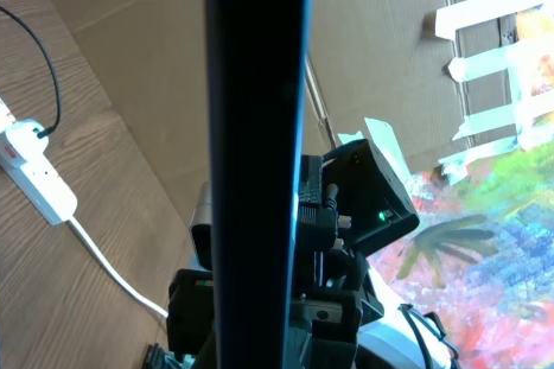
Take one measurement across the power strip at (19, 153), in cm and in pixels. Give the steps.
Physical size ≈ 6.2 cm
Edges: (3, 167), (39, 137)
Size in the image = √((39 - 3)² + (167 - 137)²) = 47 px
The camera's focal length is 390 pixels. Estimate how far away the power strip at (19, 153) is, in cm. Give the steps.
Depth = focal length × physical size / size in the image = 390 × 6.2 / 47 = 51.4 cm
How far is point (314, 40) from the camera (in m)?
0.811
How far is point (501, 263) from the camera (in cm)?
110.2
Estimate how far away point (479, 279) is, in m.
1.134
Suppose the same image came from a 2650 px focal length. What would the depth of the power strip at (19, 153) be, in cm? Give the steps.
Depth = focal length × physical size / size in the image = 2650 × 6.2 / 47 = 349.6 cm
